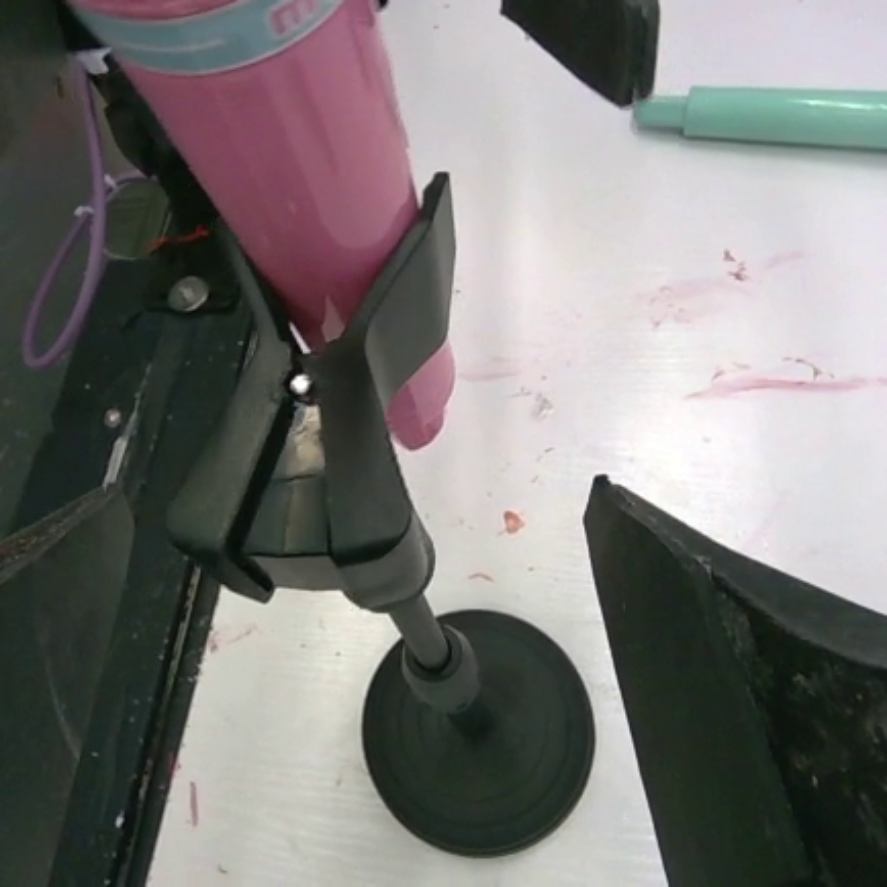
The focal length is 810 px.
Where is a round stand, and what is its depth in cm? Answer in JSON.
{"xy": [487, 794], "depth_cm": 36.2}
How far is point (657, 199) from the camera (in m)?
0.526
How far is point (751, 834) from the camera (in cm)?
8.3
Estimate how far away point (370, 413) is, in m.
0.128
